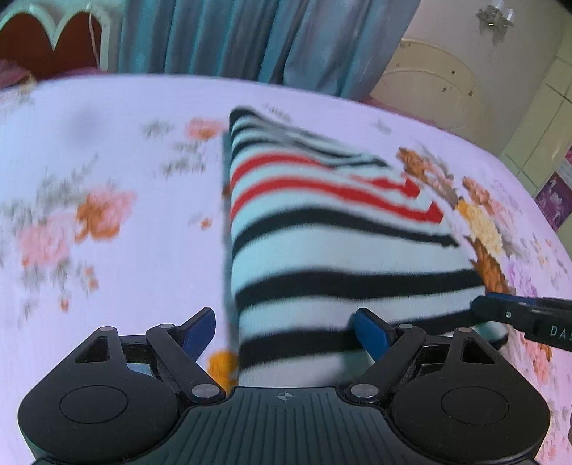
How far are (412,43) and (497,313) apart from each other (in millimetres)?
1744

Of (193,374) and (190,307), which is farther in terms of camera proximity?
(190,307)

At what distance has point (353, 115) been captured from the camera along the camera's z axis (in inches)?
20.73

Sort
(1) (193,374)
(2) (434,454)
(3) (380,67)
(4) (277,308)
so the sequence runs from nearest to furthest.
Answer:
1. (2) (434,454)
2. (1) (193,374)
3. (4) (277,308)
4. (3) (380,67)

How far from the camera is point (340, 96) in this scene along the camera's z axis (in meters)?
1.372

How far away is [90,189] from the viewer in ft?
0.724

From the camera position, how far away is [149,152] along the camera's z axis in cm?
28.1

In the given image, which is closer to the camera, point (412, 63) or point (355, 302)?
point (355, 302)

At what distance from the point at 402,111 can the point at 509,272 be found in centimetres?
157.2

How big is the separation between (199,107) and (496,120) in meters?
2.523

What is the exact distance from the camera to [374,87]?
1.442 metres

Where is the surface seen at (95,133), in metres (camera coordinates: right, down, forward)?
(-0.255, -0.137, 0.281)

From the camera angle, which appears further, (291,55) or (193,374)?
(291,55)

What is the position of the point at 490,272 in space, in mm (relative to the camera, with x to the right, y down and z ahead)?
(298, 53, 309)

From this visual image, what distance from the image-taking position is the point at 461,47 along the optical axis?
4.061ft

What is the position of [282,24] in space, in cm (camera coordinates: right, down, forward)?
(-1.9, -106.6, 108.8)

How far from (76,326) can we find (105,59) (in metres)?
1.621

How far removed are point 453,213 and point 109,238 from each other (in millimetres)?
460

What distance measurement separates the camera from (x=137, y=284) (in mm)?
178

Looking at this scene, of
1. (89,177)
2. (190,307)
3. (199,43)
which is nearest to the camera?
(190,307)

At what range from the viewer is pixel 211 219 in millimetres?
239

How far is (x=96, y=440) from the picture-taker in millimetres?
33

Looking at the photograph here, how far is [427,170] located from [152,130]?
470 mm
